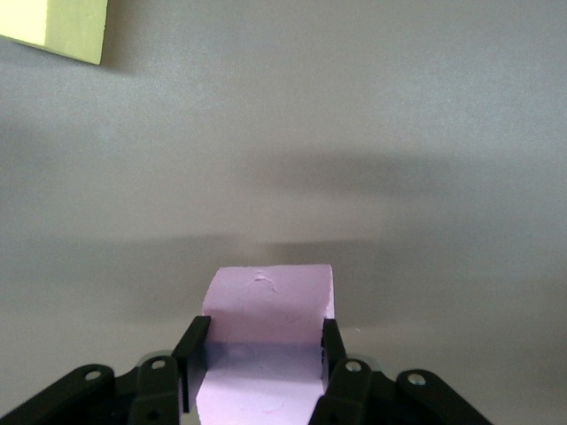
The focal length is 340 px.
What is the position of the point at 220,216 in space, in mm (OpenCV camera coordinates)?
(-51, 0, 268)

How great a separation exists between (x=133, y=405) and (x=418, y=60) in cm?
26.5

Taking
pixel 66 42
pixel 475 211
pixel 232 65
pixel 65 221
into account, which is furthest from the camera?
pixel 475 211

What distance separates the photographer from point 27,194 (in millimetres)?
253

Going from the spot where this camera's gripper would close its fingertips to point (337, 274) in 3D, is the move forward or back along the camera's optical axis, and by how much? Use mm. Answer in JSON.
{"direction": "forward", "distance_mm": 124}

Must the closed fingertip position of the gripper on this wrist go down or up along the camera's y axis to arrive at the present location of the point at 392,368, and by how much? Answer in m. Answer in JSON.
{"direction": "down", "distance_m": 0.080}

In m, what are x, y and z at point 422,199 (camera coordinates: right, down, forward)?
(0.109, -0.013, 0.276)

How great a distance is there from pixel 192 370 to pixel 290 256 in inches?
6.24

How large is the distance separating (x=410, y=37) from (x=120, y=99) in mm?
211

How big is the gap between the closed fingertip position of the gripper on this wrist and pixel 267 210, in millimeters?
125

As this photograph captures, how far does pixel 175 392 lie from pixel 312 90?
0.213 meters

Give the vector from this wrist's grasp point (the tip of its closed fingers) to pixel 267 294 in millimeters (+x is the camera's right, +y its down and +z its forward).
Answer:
(1, -23, 6)

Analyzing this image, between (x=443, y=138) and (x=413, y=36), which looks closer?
(x=413, y=36)

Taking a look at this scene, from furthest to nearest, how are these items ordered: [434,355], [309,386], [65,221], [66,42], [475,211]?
[434,355], [475,211], [65,221], [66,42], [309,386]

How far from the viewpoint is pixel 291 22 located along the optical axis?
0.773 feet

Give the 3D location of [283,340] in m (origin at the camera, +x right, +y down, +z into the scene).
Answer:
(-0.001, 0.052, 0.142)

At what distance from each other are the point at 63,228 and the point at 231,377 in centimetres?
19.6

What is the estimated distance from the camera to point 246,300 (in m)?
0.166

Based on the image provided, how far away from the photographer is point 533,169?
0.277 metres

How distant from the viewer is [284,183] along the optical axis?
0.265 m

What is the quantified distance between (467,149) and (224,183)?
0.191m

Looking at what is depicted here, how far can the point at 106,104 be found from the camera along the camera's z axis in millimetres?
241

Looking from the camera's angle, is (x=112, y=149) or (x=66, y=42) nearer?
(x=66, y=42)

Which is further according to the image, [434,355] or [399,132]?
[434,355]

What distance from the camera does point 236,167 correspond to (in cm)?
25.9

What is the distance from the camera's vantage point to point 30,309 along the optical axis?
27.7cm

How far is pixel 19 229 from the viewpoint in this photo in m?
0.260
